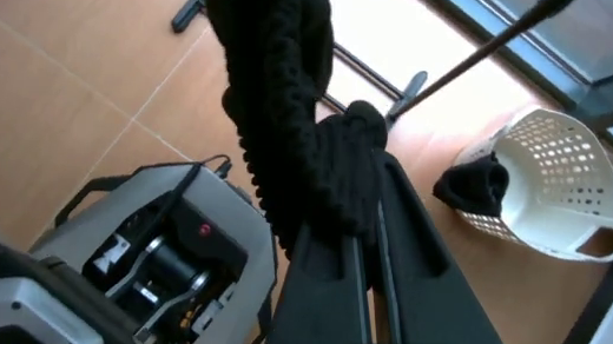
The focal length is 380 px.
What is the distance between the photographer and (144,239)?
40.08 inches

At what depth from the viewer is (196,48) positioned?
1.277 meters

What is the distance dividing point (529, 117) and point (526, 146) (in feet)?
0.940

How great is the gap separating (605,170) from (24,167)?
5.738ft

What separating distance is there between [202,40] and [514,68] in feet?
3.592

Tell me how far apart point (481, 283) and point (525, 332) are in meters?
0.249

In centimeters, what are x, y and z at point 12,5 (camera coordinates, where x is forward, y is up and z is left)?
(125.4, 52.6, 92.4)

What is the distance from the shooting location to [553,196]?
1.223 m

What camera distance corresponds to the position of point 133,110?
1.260 metres

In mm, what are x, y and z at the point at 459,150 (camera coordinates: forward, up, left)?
(1320, 77, -541)

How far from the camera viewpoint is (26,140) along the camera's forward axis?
4.059ft

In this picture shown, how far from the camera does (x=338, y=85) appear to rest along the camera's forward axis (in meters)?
1.289

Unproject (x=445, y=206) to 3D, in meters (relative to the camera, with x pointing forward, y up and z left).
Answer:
(1.305, -0.121, -0.485)

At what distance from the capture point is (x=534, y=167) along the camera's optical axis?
1275 mm

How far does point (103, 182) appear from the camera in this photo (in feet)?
3.307

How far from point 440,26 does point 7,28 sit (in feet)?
4.624

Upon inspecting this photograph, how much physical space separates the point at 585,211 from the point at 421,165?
51.3 centimetres

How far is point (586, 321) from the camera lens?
127.8cm
